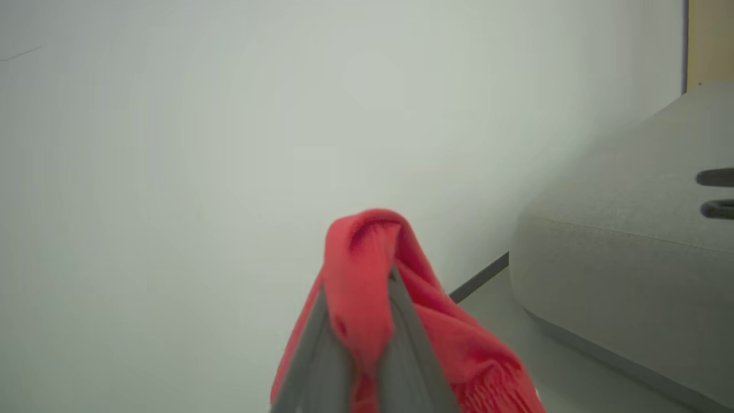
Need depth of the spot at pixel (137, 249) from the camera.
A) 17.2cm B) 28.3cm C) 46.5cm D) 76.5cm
C
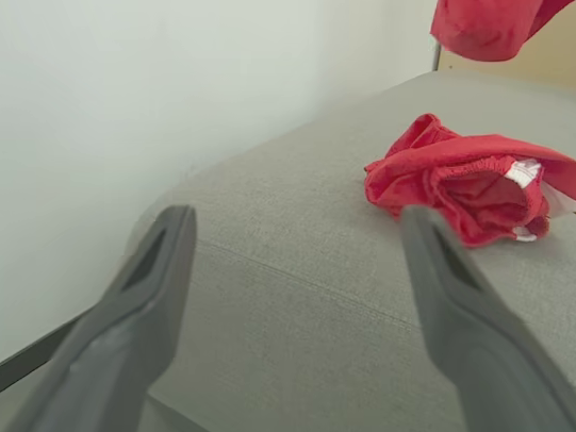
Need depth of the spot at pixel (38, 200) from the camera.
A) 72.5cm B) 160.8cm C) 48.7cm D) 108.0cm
A
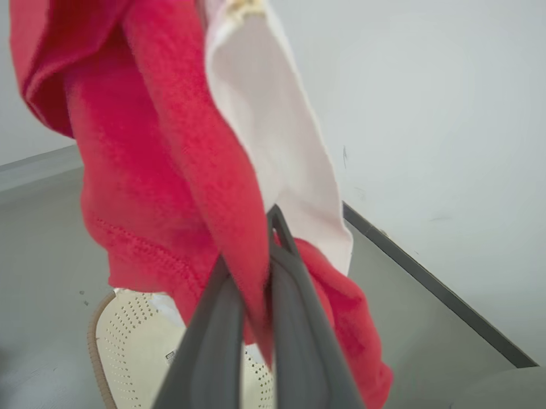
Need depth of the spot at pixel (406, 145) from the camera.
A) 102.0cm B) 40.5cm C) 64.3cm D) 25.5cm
C
